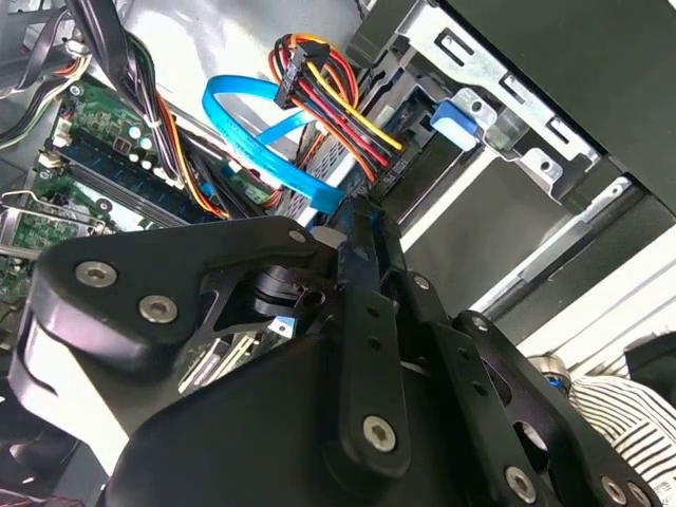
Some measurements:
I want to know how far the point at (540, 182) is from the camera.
163 mm
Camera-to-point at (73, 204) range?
314 mm
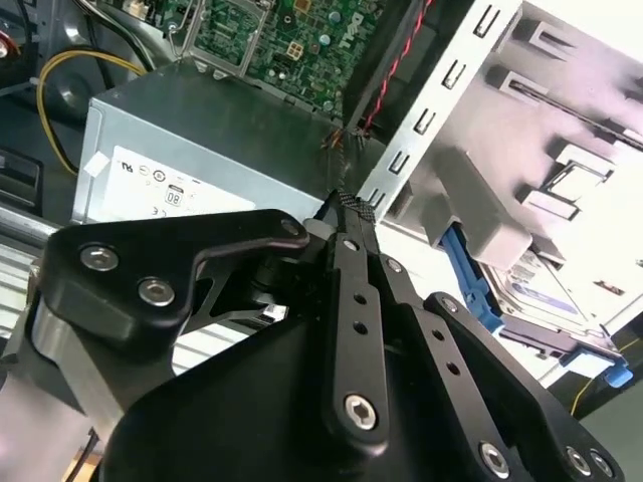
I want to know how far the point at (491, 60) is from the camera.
315 mm
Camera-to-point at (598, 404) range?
1764 mm
